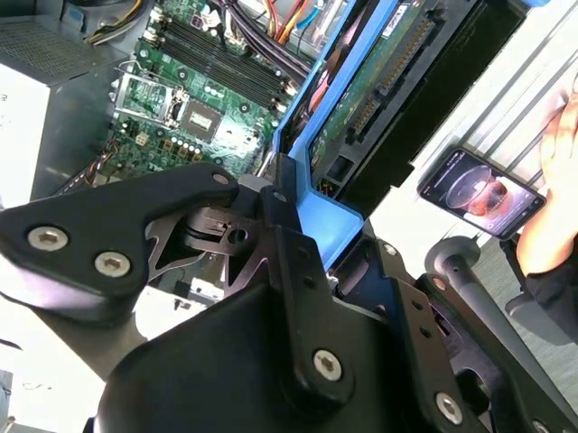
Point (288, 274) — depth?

Depth: 7.9 cm.

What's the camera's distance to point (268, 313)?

Somewhere near 7.6 cm.

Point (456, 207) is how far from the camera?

Estimated at 47.6 cm.

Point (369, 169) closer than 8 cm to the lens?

no

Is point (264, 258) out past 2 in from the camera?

yes

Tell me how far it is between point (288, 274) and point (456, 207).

roughly 45.7 cm

